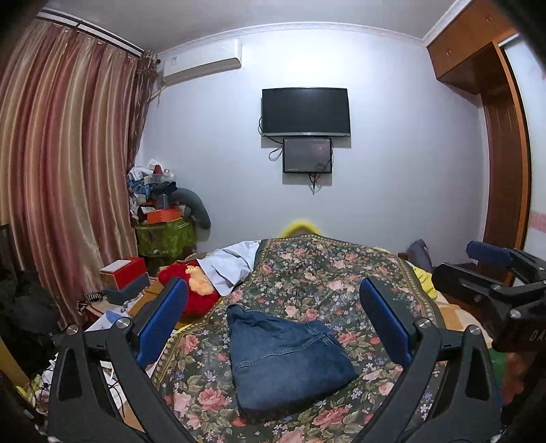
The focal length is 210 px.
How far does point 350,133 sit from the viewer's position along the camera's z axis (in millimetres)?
1630

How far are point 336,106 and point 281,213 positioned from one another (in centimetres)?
107.5

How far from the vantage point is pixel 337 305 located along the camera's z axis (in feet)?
2.014

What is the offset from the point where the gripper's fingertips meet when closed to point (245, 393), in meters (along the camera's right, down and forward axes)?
(-0.052, 0.285, 0.156)

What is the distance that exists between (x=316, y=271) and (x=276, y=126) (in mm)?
1284

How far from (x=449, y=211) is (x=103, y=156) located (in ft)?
10.879

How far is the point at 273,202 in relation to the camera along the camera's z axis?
184.4 cm

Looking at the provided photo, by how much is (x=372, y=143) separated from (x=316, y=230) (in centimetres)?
93.8

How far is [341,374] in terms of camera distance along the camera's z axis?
29.9 centimetres

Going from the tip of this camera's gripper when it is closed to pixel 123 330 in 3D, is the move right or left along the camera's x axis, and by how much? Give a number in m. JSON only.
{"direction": "left", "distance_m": 0.061}

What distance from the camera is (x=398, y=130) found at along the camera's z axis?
5.089 ft

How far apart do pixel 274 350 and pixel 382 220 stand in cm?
170.3

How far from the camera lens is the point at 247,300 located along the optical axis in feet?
2.173

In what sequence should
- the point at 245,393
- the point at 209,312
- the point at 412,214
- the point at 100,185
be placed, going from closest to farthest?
1. the point at 245,393
2. the point at 209,312
3. the point at 100,185
4. the point at 412,214

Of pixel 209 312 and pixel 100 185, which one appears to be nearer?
pixel 209 312

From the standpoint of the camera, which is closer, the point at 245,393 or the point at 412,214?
the point at 245,393

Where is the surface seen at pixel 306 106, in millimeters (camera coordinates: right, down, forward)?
(279, -973, 1582)

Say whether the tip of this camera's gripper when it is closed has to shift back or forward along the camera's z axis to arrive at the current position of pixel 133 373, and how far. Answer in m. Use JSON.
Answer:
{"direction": "back", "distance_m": 0.089}

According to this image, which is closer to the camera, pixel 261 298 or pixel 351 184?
pixel 261 298

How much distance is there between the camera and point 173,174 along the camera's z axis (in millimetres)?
1721

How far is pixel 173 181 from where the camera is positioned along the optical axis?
5.382ft

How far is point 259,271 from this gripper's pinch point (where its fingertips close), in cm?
76.2

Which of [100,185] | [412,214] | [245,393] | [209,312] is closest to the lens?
[245,393]

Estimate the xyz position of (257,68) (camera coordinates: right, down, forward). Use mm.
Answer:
(-160, -1455, 1611)

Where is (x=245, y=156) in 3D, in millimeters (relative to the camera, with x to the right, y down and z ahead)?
(-253, -567, 1796)

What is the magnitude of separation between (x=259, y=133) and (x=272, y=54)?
0.866 m

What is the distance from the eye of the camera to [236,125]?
1749 mm
